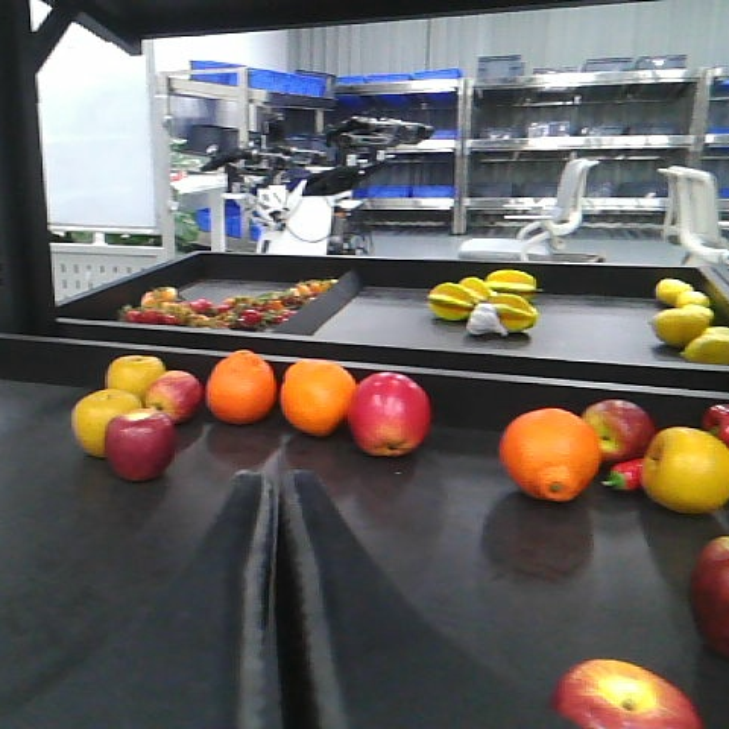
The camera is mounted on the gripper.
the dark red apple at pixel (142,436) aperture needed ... 7.5 centimetres
